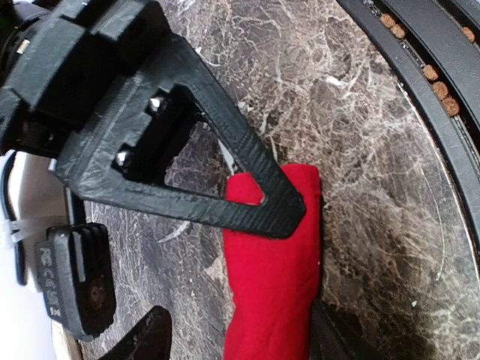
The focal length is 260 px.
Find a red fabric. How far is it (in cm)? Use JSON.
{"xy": [274, 275], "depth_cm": 8.9}
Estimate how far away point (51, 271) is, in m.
0.083
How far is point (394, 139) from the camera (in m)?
0.088
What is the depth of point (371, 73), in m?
0.096
